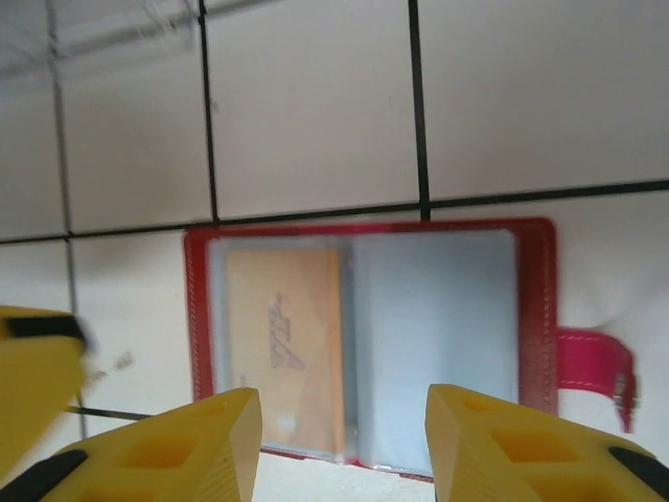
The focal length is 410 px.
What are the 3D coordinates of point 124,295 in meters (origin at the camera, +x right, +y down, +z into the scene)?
(-0.112, 0.021, 0.220)

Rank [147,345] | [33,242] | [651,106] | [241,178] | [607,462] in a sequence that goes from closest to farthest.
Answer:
[607,462], [651,106], [241,178], [147,345], [33,242]

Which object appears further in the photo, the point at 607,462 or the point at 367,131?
the point at 367,131

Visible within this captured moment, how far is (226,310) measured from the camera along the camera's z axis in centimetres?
18.8

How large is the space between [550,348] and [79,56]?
270 mm

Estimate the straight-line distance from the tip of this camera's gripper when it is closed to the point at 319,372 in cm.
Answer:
8.2

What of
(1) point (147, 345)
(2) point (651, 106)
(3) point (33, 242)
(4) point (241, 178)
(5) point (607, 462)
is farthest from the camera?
(3) point (33, 242)

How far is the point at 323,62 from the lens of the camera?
177 mm

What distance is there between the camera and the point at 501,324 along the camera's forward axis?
5.85 inches

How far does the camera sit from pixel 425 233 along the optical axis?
159 millimetres

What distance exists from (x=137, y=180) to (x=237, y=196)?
0.062 metres

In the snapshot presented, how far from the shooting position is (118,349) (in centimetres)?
22.3

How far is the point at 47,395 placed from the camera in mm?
102

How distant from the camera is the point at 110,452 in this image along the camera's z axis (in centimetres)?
6.4

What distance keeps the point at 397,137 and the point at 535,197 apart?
2.27 inches

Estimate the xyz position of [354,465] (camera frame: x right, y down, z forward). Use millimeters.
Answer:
(9, 91, 178)

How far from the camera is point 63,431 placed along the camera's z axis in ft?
0.789

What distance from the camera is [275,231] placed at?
0.600ft

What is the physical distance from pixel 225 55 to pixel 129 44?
0.197 ft

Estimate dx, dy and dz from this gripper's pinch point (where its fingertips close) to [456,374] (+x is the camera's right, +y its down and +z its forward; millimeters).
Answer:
(44, 11, 62)

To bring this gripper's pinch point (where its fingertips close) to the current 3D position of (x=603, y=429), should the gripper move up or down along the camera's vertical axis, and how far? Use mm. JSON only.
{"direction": "down", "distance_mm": 28}

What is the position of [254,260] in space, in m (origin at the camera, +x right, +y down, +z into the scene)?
(-0.035, 0.002, 0.181)

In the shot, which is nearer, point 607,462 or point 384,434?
point 607,462

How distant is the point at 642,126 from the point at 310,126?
12.3 cm

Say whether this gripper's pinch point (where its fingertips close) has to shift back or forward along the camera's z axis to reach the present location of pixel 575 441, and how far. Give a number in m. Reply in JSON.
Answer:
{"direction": "back", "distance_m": 0.029}

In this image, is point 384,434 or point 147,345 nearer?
point 384,434

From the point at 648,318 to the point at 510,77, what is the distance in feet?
0.323
